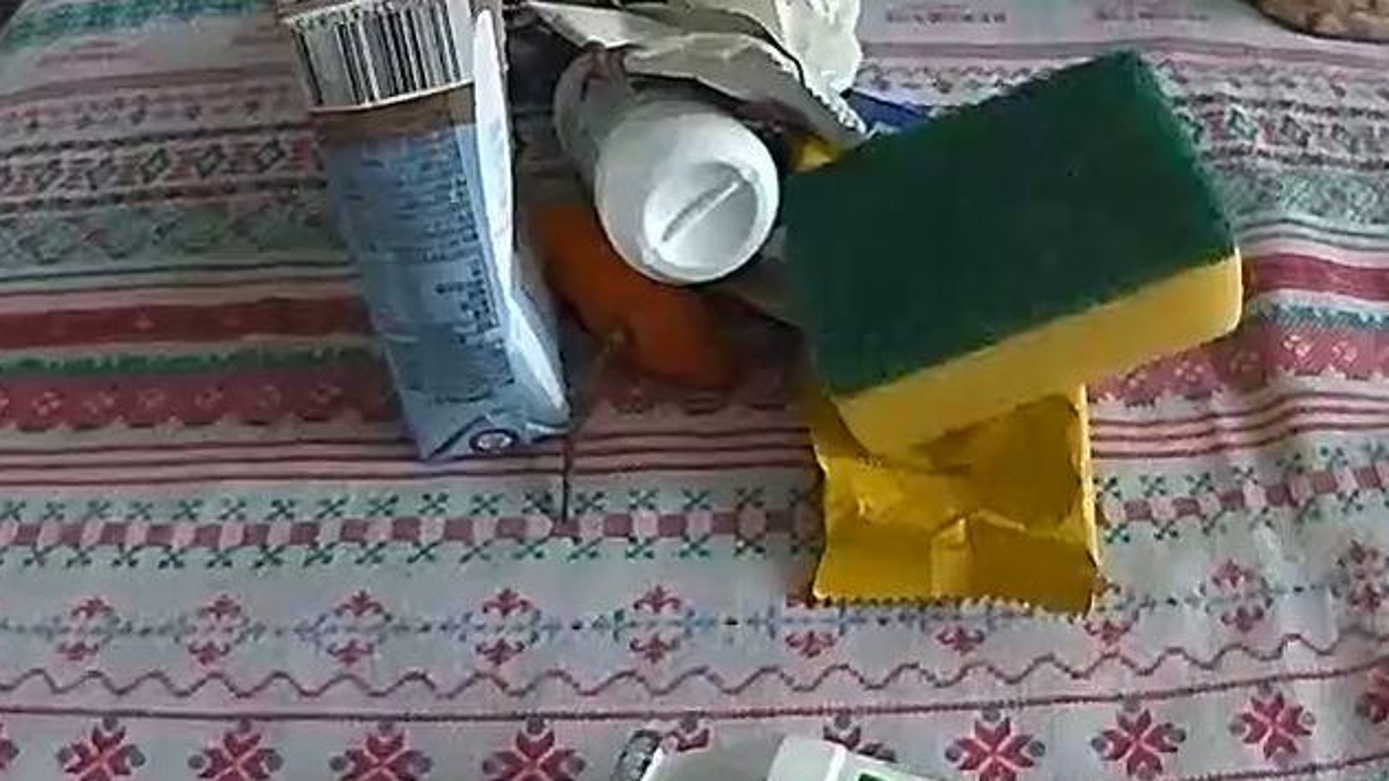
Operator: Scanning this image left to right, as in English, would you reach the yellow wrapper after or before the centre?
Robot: After
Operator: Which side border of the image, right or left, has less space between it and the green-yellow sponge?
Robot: Right
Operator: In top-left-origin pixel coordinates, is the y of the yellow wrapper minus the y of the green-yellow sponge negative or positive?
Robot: Positive
